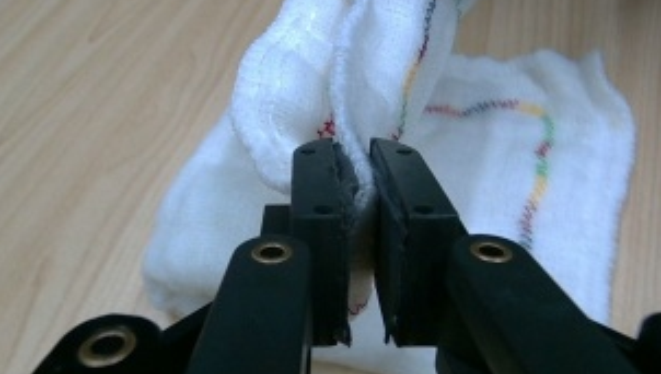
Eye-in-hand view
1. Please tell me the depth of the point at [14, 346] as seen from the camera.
16.3 cm.
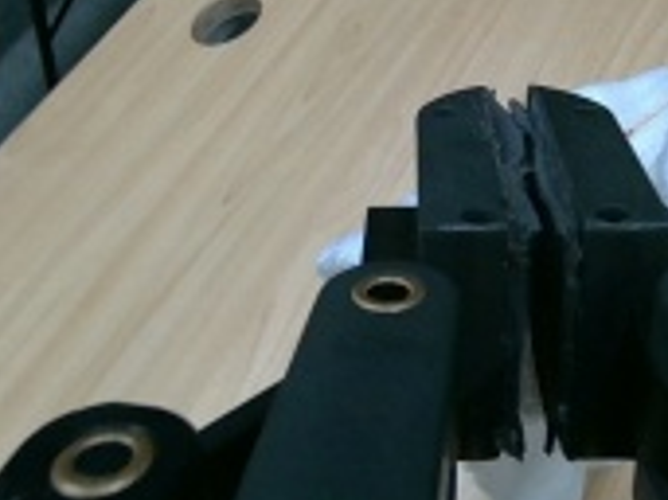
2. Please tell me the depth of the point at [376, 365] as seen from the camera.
6.8 cm.
